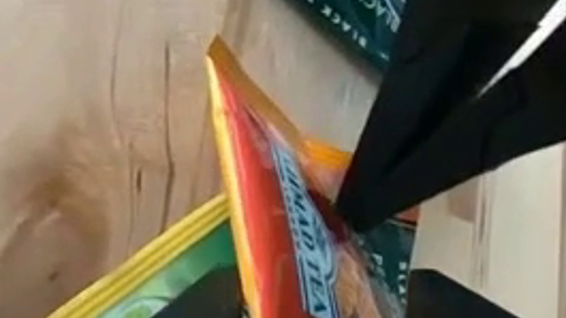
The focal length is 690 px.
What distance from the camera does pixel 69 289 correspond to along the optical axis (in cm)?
11.1

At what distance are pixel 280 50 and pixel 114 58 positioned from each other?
0.04m

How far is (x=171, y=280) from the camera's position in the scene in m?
0.12

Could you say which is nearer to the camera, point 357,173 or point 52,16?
point 52,16

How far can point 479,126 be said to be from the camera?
0.12m

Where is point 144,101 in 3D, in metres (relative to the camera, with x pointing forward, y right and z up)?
(0.125, -0.025, 0.010)

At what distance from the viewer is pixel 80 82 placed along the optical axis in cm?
11.8

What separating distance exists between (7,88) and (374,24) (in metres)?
0.09

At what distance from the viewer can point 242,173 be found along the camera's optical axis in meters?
0.12

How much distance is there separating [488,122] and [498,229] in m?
0.08

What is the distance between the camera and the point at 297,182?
0.13m

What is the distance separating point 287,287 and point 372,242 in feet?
0.14

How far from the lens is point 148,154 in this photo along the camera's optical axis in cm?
12.4

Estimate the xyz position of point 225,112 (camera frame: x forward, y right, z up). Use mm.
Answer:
(126, -11, 8)

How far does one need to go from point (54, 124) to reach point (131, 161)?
1.5 centimetres

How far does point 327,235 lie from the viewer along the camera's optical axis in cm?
13.1

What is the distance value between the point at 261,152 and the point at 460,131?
3.6 centimetres

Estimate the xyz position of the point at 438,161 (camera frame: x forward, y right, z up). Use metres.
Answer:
(0.130, 0.029, -0.001)

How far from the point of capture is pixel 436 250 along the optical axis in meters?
0.17
